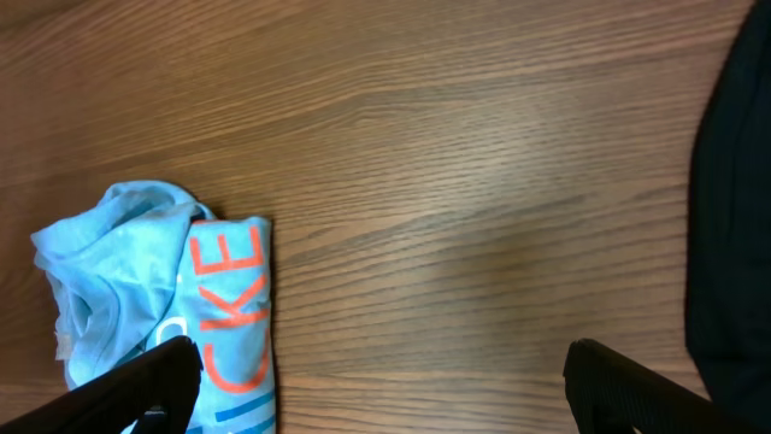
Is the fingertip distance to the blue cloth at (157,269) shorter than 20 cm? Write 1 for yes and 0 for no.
0

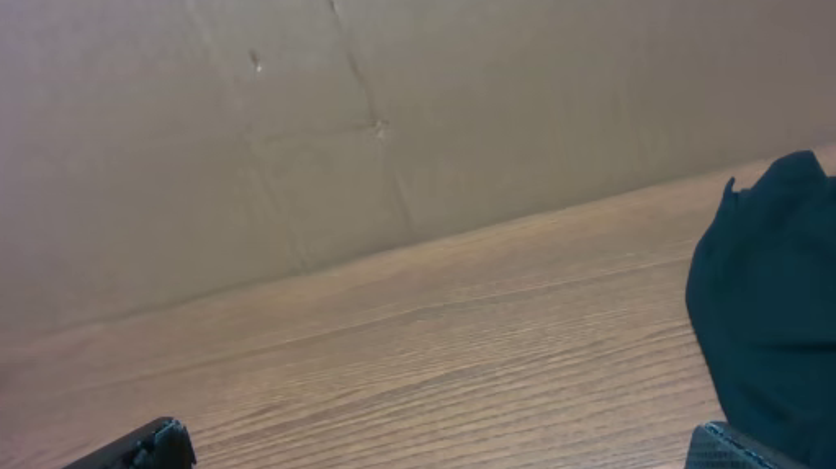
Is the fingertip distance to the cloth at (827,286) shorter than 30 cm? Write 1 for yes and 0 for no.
0

